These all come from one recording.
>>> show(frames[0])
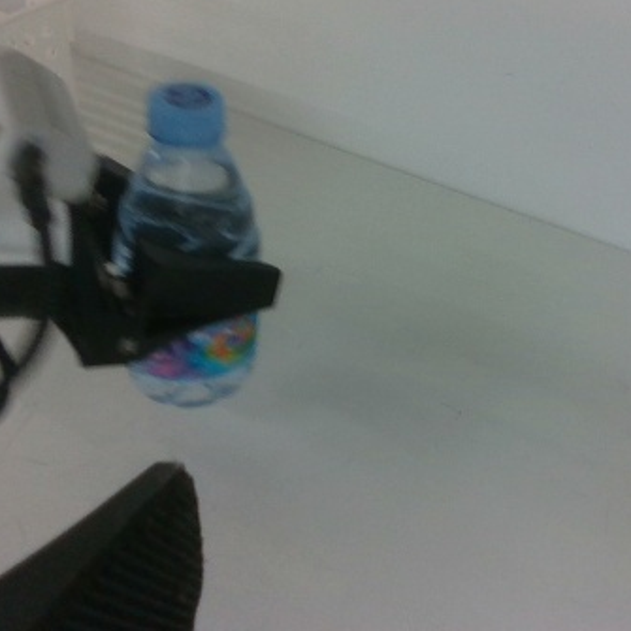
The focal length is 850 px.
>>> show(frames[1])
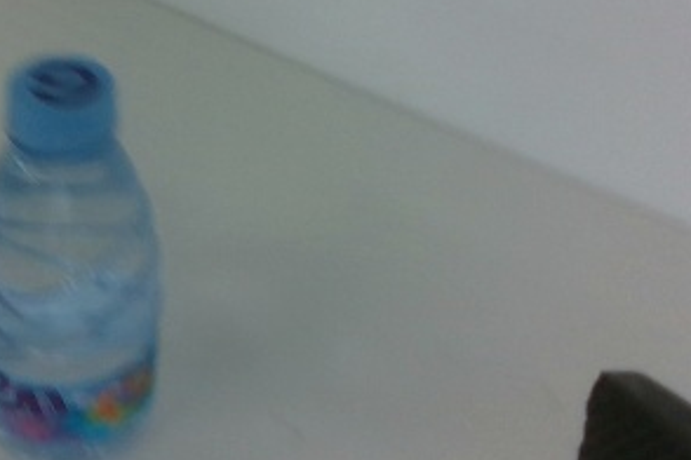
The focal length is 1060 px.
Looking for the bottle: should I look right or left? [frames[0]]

left

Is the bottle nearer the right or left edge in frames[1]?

left

